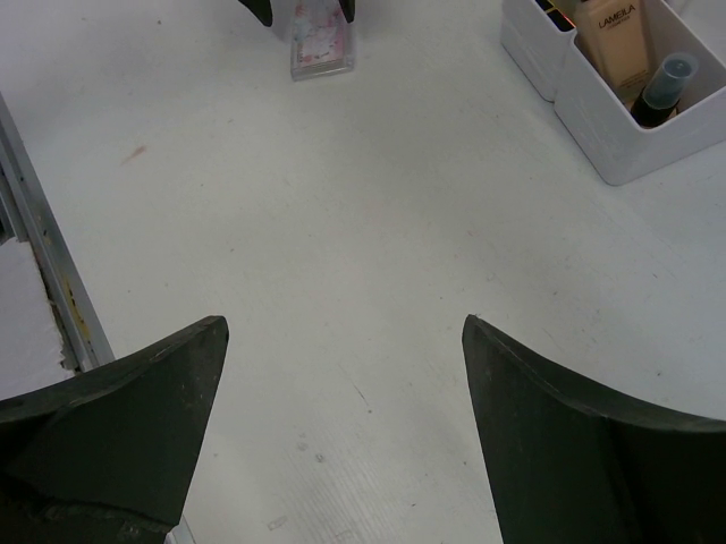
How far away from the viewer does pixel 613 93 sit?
0.945 ft

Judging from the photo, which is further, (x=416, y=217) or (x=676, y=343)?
(x=416, y=217)

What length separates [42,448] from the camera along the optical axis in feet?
0.212

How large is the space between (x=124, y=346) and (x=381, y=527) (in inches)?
10.21

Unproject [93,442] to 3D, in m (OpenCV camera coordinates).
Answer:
(-0.047, 0.029, 0.077)

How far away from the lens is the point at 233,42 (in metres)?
0.486

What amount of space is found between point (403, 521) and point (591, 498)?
0.837ft

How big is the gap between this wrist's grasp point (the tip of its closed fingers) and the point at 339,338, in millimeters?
197

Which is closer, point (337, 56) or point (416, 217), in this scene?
point (416, 217)

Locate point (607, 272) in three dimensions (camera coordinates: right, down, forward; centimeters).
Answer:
(17.6, -0.4, 31.9)

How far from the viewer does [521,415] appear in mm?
99

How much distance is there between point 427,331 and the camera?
1.086 feet

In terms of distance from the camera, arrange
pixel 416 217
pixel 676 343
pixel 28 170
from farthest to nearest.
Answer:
pixel 28 170, pixel 416 217, pixel 676 343

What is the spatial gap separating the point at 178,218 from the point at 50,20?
396 mm

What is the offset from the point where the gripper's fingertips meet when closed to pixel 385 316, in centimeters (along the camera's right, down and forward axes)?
(2.3, 1.3, 19.2)

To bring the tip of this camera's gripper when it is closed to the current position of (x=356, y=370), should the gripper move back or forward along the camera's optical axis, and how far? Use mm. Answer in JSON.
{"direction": "forward", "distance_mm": 183}

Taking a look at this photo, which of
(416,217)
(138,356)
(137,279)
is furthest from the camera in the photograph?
(137,279)

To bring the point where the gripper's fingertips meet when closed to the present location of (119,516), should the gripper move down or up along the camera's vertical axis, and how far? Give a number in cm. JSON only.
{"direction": "down", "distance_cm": 3.0}

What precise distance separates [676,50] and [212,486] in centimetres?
42.7

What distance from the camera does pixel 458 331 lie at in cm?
32.6

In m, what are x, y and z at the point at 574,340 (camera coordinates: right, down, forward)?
(0.147, 0.043, 0.308)

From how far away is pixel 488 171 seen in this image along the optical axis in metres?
0.367

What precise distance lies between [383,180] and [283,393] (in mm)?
195

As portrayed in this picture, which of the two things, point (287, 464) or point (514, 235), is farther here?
point (514, 235)

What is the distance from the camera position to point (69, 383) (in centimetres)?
8.8

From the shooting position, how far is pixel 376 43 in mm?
442

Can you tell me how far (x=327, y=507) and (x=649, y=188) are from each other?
1.089ft
